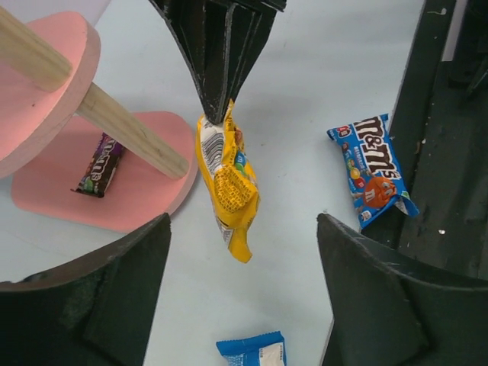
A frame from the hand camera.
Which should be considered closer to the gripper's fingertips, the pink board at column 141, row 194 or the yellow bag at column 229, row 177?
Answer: yellow bag
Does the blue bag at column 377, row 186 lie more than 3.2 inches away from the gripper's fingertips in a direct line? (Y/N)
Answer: Y
